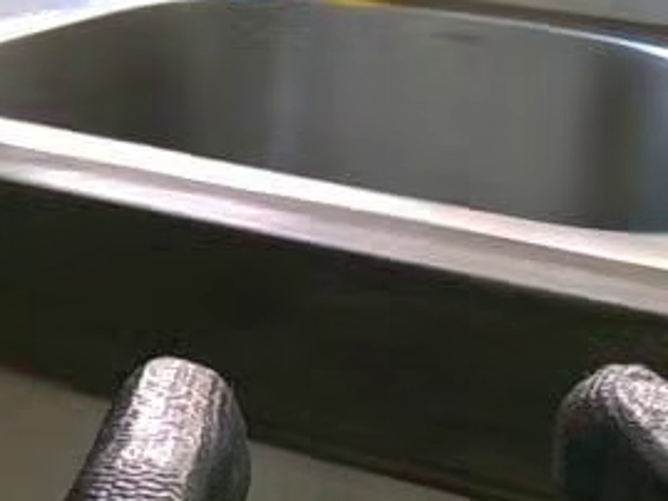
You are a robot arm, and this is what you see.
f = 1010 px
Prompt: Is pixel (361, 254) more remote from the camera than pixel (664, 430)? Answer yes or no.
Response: Yes.

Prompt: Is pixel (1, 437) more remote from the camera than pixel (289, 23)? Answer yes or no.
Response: No.

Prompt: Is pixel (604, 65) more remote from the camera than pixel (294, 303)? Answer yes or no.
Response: Yes.

